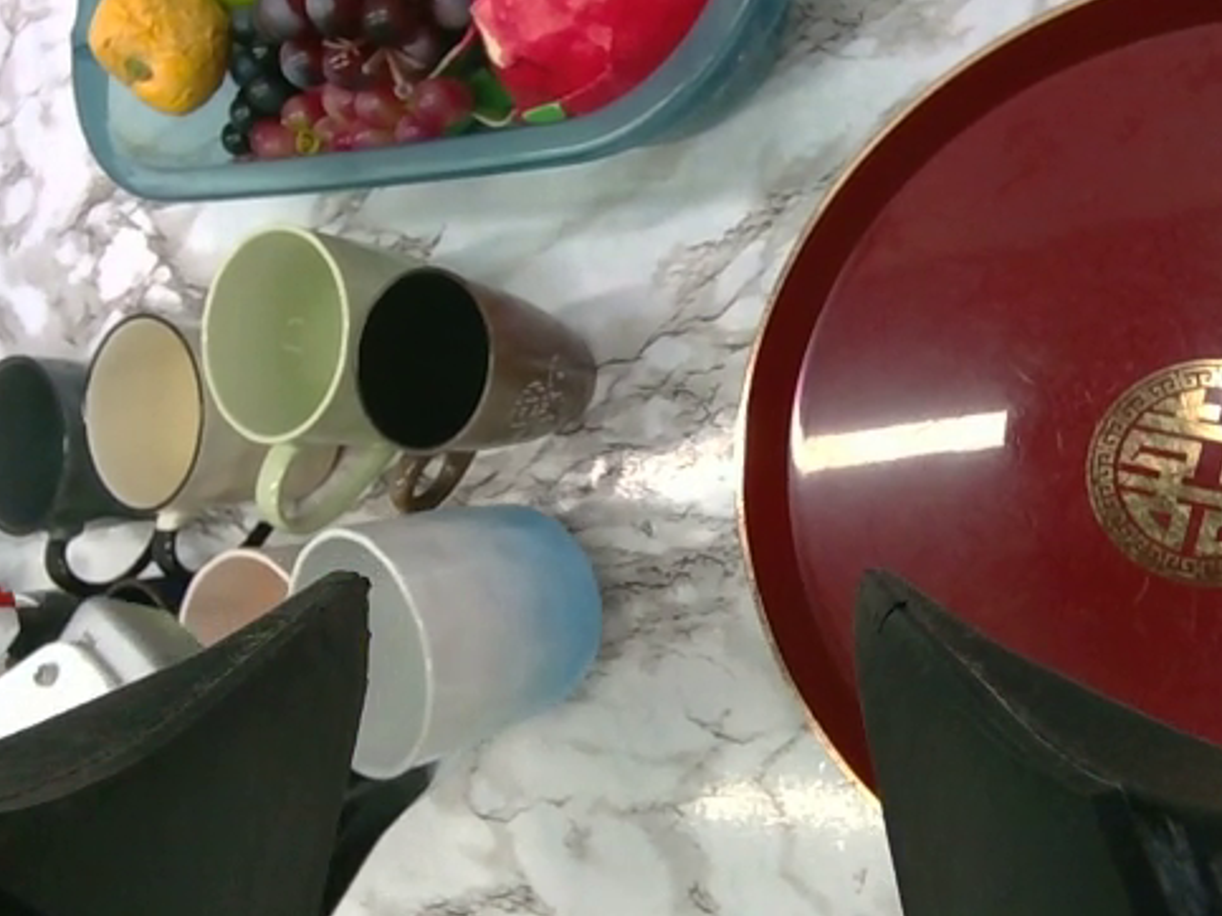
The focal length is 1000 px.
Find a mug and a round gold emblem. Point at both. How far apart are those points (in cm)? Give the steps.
Mug: at (481, 598), depth ~ 33.6 cm
Round gold emblem: at (1213, 466), depth ~ 30.7 cm
Offset in the image plane ~ 23.6 cm
Depth offset = 33.6 - 30.7 = 2.9 cm
Total distance = sqrt(offset in the image plane**2 + depth offset**2) = sqrt(23.6**2 + 2.9**2) = 23.8 cm
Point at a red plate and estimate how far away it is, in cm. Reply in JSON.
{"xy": [1101, 373], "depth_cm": 32.2}
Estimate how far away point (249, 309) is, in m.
0.425
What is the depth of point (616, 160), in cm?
41.8
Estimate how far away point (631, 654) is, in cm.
41.6
